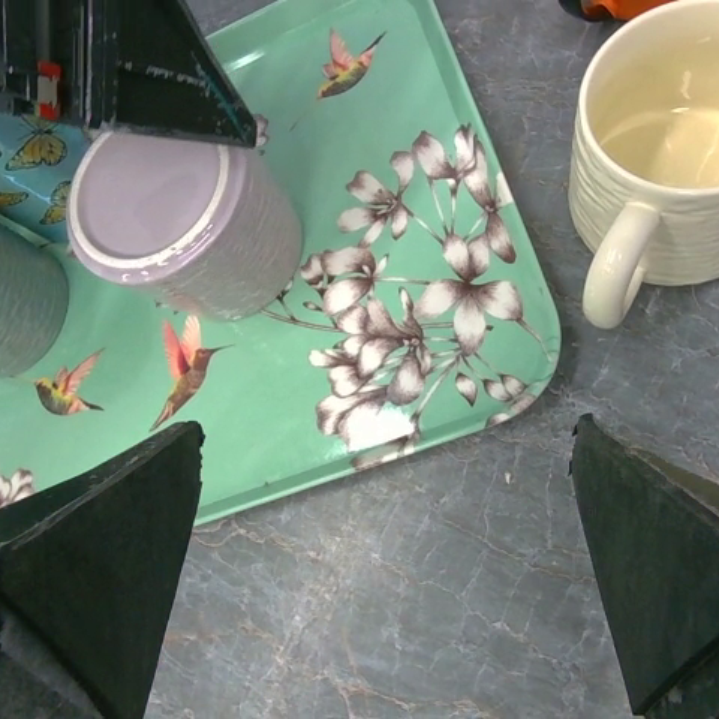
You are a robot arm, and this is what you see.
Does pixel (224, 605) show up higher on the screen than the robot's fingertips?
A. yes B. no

B

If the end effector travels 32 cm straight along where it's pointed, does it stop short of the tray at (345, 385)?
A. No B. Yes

A

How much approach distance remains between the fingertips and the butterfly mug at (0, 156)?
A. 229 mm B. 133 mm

A

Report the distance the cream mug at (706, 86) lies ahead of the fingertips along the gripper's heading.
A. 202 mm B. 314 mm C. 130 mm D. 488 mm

A

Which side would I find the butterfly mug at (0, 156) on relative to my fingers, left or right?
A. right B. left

B

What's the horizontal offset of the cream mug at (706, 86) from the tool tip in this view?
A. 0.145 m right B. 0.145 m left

A

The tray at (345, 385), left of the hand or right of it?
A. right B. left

B

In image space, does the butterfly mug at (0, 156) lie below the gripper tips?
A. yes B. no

B

